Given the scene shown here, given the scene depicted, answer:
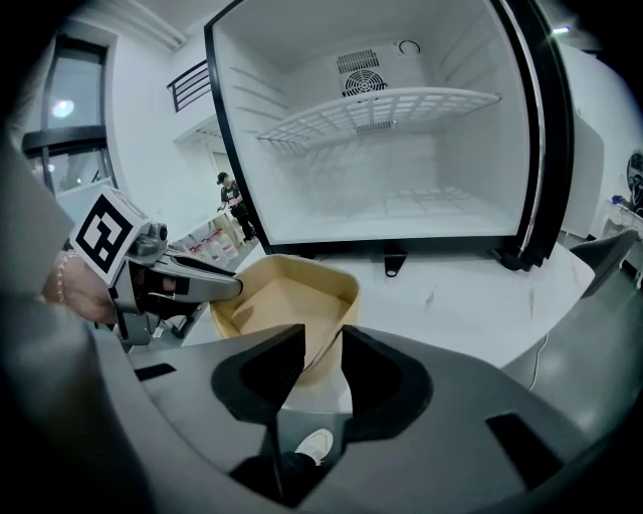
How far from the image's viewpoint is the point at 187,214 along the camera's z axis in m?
2.178

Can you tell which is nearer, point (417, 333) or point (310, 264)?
point (417, 333)

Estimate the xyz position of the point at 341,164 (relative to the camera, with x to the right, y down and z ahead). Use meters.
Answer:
(0.043, -0.210, 0.330)

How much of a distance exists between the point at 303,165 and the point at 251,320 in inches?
13.55

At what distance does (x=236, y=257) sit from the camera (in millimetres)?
2458

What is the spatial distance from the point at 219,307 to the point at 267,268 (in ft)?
0.258

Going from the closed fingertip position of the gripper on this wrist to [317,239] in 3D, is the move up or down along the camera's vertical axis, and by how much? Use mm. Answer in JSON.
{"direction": "up", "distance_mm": 72}

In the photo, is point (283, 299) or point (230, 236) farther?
point (230, 236)

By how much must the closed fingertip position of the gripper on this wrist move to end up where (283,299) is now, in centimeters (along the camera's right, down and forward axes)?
(-4.2, 0.6, 7.7)

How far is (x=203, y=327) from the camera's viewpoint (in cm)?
18.3

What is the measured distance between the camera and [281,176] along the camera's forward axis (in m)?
0.266

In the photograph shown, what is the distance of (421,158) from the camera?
0.269m

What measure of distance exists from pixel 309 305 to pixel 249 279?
88 millimetres

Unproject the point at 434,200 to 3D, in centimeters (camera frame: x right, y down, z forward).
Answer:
(20.6, -9.6, 23.6)

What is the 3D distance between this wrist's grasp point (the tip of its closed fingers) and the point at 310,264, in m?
0.074

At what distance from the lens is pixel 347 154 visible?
31.5 centimetres

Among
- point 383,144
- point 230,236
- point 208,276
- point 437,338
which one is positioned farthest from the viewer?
point 230,236

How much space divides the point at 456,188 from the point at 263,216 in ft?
1.301

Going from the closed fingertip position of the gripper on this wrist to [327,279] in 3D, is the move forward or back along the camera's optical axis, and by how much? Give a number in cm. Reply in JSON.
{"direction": "forward", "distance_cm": 5.5}

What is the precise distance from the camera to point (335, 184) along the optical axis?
14.07 inches

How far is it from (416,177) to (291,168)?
0.277 m

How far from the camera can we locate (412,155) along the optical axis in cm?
27.3

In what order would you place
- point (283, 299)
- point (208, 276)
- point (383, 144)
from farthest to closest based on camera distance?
point (383, 144)
point (283, 299)
point (208, 276)

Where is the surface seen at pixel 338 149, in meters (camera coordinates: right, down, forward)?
(0.035, -0.241, 0.314)

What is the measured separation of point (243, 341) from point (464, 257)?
0.901 feet

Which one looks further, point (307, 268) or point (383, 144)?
point (383, 144)

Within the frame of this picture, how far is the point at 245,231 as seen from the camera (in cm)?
295.4
